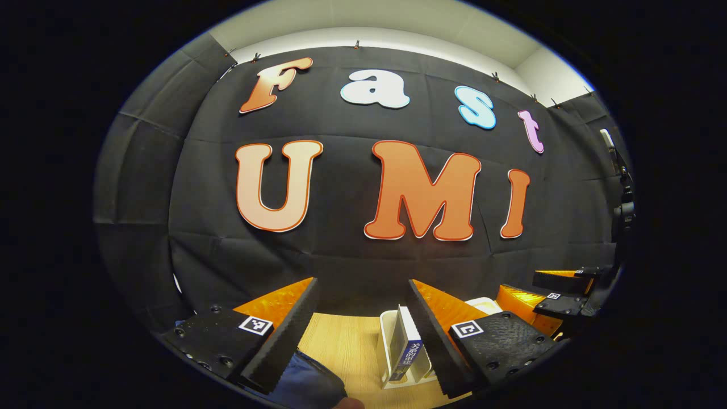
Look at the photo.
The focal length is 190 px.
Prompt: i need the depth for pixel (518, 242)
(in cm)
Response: Approx. 51.2 cm

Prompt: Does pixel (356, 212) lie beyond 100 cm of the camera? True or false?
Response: False

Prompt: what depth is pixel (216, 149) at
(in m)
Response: Approx. 0.462 m

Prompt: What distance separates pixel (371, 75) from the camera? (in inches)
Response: Approx. 18.7 in

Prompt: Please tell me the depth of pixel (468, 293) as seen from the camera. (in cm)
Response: Approx. 57.1 cm

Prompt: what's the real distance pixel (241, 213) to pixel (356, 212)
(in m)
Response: Approx. 0.377 m

